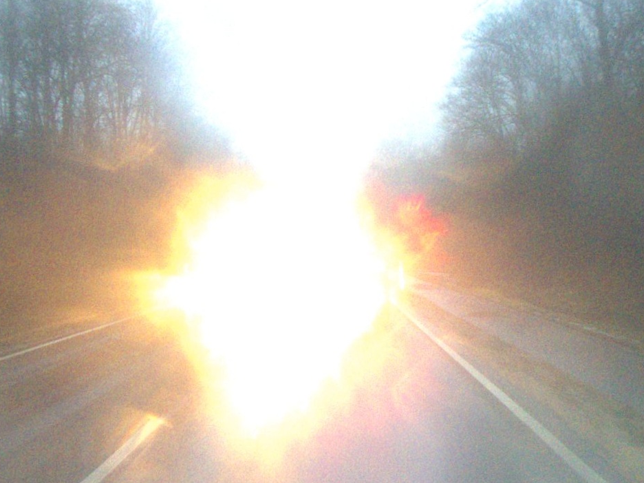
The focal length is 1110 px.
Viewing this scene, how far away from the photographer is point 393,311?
24.0m

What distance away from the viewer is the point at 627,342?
20017mm

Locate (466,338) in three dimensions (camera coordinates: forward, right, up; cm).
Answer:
(2007, 262, -168)

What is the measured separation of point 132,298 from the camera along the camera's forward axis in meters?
54.3

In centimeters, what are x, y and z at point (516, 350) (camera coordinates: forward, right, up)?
(1796, 316, -170)

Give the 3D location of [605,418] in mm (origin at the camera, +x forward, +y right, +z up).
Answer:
(10659, 2748, -1633)

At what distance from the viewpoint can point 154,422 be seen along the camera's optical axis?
970 cm

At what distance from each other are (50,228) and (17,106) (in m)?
6.69

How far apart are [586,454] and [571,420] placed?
189 centimetres

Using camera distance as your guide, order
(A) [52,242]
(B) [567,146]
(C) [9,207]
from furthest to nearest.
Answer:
(B) [567,146] → (C) [9,207] → (A) [52,242]

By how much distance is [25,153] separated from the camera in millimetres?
47160

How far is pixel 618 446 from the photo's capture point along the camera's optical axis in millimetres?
9102

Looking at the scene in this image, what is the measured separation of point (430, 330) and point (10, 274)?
26296 millimetres

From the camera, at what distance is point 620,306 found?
133 ft

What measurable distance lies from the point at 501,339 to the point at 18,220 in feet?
101

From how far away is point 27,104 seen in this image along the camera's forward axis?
46900 millimetres

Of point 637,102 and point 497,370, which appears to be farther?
point 637,102

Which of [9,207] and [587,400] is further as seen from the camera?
[9,207]

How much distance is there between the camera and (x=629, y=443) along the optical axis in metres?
9.13

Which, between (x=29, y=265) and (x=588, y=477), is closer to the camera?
(x=588, y=477)

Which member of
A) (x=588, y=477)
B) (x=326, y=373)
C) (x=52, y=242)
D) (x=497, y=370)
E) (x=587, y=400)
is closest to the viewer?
(x=588, y=477)

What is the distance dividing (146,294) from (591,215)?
2211 centimetres

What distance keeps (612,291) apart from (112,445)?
36.2 m
